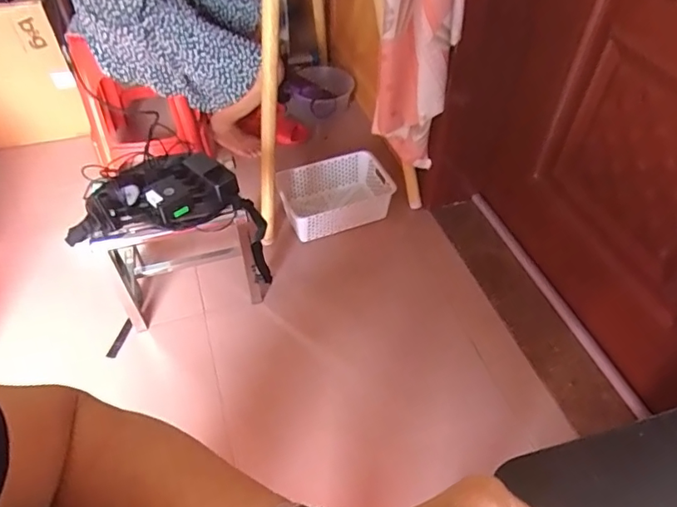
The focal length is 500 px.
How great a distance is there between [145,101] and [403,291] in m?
0.98

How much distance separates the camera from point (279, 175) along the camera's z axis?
1.48 metres

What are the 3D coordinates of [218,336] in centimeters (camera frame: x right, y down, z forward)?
(-30.4, 20.9, 127.3)

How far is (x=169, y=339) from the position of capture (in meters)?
1.25

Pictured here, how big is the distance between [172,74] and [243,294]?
63.0 centimetres

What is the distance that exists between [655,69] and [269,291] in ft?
3.16

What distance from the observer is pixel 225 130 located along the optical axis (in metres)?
1.69

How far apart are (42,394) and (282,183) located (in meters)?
1.24

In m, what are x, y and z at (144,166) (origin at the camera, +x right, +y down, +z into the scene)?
(-0.441, -0.198, 1.143)

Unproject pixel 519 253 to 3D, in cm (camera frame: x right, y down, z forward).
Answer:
(49.4, -0.1, 137.3)

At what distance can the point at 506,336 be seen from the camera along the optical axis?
1205mm

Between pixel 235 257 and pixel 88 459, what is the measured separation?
1.02 m

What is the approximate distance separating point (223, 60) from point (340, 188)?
504 millimetres

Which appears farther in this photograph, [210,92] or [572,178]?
[210,92]

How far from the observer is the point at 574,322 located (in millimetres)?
1223

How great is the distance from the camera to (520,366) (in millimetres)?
1186

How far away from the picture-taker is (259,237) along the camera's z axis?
3.633 ft

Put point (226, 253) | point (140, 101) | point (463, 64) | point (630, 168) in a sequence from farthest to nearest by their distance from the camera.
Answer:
1. point (140, 101)
2. point (226, 253)
3. point (463, 64)
4. point (630, 168)

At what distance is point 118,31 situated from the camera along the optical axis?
1.23 metres

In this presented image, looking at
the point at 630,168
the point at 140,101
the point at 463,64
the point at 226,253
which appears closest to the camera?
the point at 630,168

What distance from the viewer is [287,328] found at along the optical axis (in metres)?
1.29

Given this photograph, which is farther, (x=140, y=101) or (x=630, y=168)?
(x=140, y=101)
